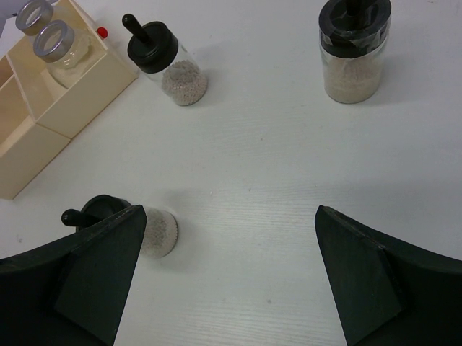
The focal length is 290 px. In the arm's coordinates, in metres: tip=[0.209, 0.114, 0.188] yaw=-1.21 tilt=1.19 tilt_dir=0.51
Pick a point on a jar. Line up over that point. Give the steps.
Jar: pixel (354, 27)
Where the gripper would land: (292, 238)
Gap right in the image ≈ 0.085 m
Gap up in the image ≈ 0.173 m
Image right, in the arm's axes = (cos(yaw), sin(yaw)) = (cos(-1.21), sin(-1.21)) = (0.353, -0.936)
Image up, in the arm's axes = (-sin(yaw), cos(yaw)) = (0.936, 0.353)
Move = gap right * image right + gap up * image up = 0.085 * (0.353, -0.936) + 0.173 * (0.936, 0.353) = (0.192, -0.018) m
New position = tip + move = (0.209, 0.114) + (0.192, -0.018) = (0.401, 0.096) m
Distance to move = sqrt(0.192^2 + (-0.018)^2) = 0.193 m
Lined up to begin with (within 0.02 m)? 0.193 >= 0.02, so no
